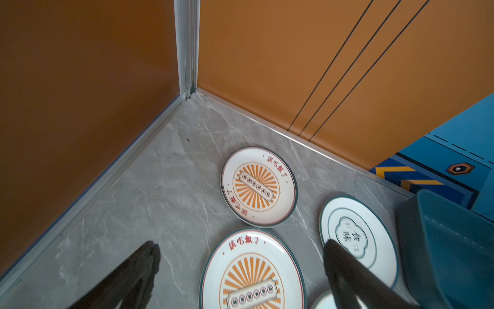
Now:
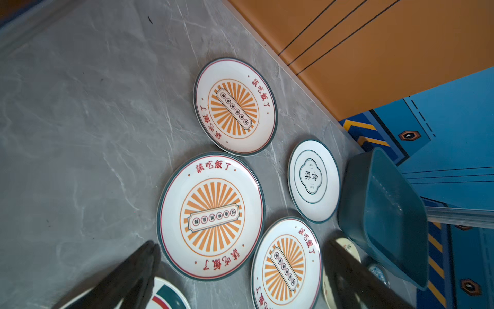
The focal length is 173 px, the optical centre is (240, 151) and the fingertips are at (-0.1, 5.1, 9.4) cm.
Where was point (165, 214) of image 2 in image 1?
[206, 296]
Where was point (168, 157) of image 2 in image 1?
[205, 239]
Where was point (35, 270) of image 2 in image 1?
out of view
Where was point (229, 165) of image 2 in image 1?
[258, 239]
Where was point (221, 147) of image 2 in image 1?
[248, 222]
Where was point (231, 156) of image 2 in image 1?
[258, 229]
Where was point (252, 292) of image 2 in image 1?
out of view
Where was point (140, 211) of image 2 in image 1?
[185, 294]
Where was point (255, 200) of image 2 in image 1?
[290, 272]
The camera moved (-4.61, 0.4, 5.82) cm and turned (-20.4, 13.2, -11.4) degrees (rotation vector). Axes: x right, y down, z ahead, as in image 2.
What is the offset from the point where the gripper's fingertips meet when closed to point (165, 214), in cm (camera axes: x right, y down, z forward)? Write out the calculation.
In image 1: (206, 296)
Lens distortion: small
With the camera's turn undone = (206, 296) rotated by (20.4, -13.2, 11.4) degrees = (153, 208)
Shift in x = 153 - 165 = -12 px
Pixels from centre = 153 - 240 = -87 px
Depth = (focal length * move right - pixels from centre * move ahead) / shift = (173 * (-4.61) - (-87) * 5.82) / (-12) = (-797.53 - (-506.34)) / (-12) = -291.19 / (-12) = 24.3 cm
Right of the camera: about -10.5 cm
Down from the camera: about 8.2 cm
Offset = (right, down, depth) - fingertips = (-10.5, 8.2, 24.3) - (-0.1, 5.1, 9.4) = (-10.4, 3.1, 14.9) cm
Would closing now pinch that exact spot? no
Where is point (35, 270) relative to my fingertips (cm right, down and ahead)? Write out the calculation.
In image 1: out of view, so can't triangulate
Estimated depth: about 18.2 cm
Right of the camera: about -21.7 cm
Down from the camera: about 11.7 cm
Offset = (right, down, depth) - fingertips = (-21.7, 11.7, 18.2) - (-0.1, 5.1, 9.4) = (-21.6, 6.6, 8.8) cm
Would closing now pinch that exact spot? no
